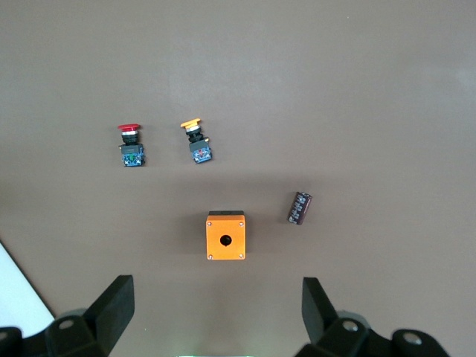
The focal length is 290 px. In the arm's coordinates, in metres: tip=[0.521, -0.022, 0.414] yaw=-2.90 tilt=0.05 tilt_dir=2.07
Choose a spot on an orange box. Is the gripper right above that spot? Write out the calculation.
Orange box: pixel (225, 224)
Going straight down, the gripper lands at: (229, 176)
Offset right in the picture: about -0.008 m
Offset up in the picture: about -0.082 m
Picture right, in the arm's axes = (cos(yaw), sin(yaw)) = (cos(-2.90), sin(-2.90)) = (-0.971, -0.239)
Picture up, in the arm's axes = (-sin(yaw), cos(yaw)) = (0.239, -0.971)
Move = offset right * picture right + offset up * picture up = -0.008 * (-0.971, -0.239) + (-0.082) * (0.239, -0.971) = (-0.012, 0.082) m
New position = tip + move = (0.521, -0.022) + (-0.012, 0.082) = (0.509, 0.060) m
Length of the move = sqrt((-0.012)^2 + 0.082^2) = 0.083 m
Lined up (within 0.02 m)? 0.083 >= 0.02, so no
